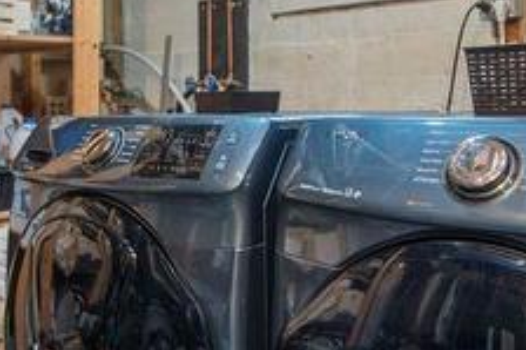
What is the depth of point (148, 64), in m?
2.63
